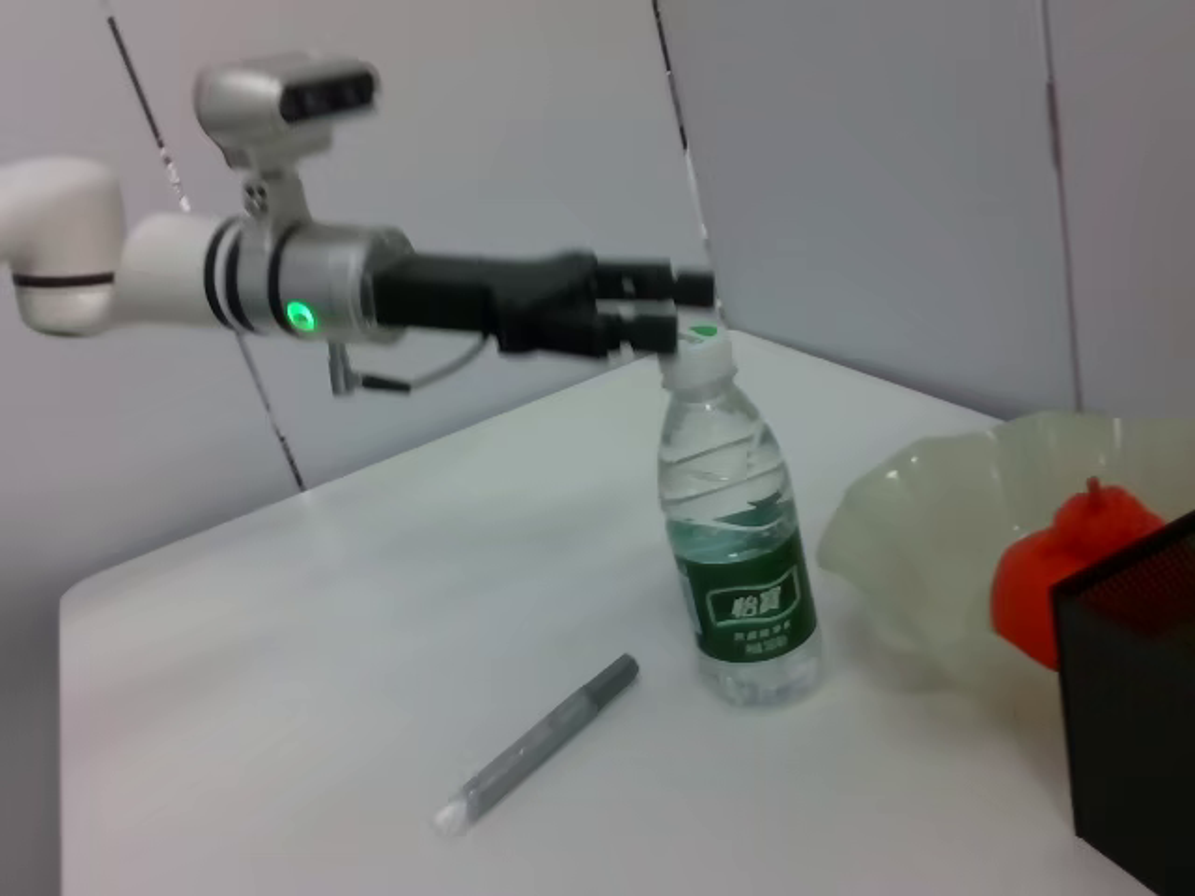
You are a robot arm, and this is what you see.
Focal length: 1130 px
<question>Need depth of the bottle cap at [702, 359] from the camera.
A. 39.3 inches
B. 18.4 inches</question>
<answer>B</answer>
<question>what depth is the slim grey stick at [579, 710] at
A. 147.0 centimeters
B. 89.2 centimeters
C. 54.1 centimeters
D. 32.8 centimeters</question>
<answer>C</answer>
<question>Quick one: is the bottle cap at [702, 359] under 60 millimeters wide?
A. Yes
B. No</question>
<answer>A</answer>
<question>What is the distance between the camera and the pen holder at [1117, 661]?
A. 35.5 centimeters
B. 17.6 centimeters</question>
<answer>A</answer>
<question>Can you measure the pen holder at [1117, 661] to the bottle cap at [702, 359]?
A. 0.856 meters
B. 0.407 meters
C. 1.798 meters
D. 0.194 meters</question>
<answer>D</answer>
